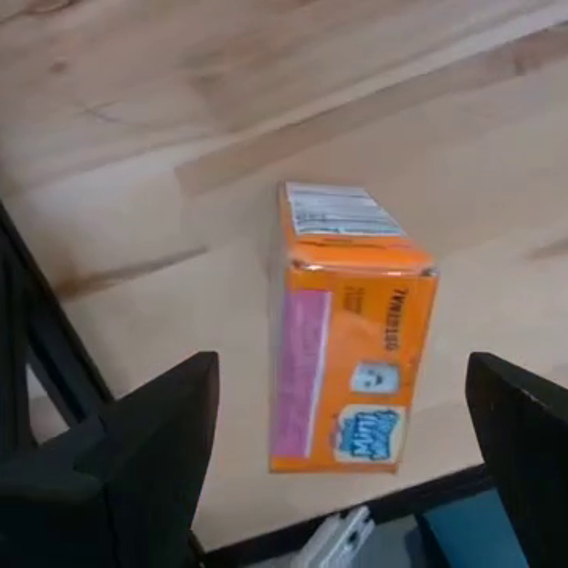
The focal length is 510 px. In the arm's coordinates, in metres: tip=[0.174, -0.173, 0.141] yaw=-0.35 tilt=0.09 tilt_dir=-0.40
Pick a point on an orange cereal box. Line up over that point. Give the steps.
Orange cereal box: pixel (349, 351)
Spot straight below the gripper: (329, 316)
Offset right in the image ≈ 0.005 m
Offset up in the image ≈ -0.011 m
Image right, in the arm's axes = (cos(yaw), sin(yaw)) = (cos(-0.35), sin(-0.35)) = (0.939, -0.343)
Image up, in the arm's axes = (-sin(yaw), cos(yaw)) = (0.343, 0.939)
Move = offset right · image right + offset up · image up = 0.005 · (0.939, -0.343) + (-0.011) · (0.343, 0.939) = (0.001, -0.012) m
Target = tip + move = (0.174, -0.173) + (0.001, -0.012) = (0.175, -0.185) m
Distance to move = √(0.001² + (-0.012)²) = 0.012 m
Lined up before moving (within 0.02 m)? 0.012 < 0.02, so yes
